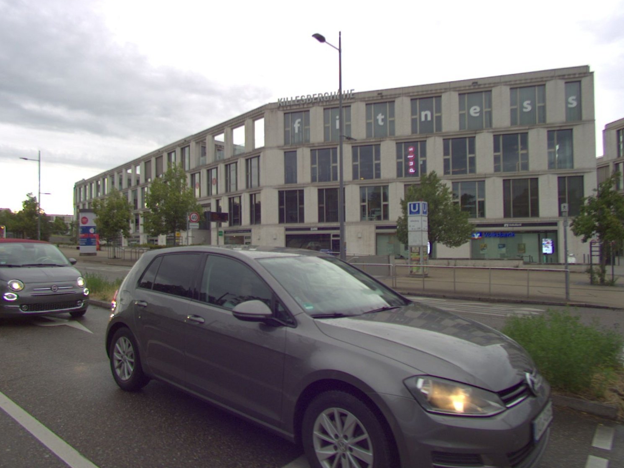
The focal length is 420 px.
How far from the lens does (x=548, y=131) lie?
37.6m

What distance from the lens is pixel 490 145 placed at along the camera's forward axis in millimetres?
38357

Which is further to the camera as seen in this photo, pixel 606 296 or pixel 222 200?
pixel 222 200

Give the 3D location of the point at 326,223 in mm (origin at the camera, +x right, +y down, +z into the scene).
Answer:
(1356, -1008, 42027)

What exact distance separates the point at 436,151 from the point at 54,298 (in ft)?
121

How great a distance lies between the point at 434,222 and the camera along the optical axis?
28.4 meters

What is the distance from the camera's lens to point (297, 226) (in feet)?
139

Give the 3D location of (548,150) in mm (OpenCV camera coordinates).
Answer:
(20390, -7052, 37593)

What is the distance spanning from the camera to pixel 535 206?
123 ft

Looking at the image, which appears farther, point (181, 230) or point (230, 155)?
point (230, 155)

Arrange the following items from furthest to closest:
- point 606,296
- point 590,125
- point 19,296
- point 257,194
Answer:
point 257,194 > point 590,125 > point 606,296 > point 19,296

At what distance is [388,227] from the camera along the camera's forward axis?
40223mm

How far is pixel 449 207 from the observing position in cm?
2895

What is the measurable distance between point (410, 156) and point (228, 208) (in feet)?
70.0

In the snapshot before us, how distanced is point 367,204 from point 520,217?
1333cm

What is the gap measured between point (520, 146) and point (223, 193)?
3107 cm

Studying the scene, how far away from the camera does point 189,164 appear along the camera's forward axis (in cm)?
5503

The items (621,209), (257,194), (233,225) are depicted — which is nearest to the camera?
(621,209)

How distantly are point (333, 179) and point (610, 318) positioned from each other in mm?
32828

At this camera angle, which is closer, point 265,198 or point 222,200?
point 265,198

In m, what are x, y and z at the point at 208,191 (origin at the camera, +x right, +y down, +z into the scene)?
(-13.29, -5.24, 52.34)

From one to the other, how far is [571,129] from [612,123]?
23.5 meters

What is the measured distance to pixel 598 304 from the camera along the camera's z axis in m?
12.7
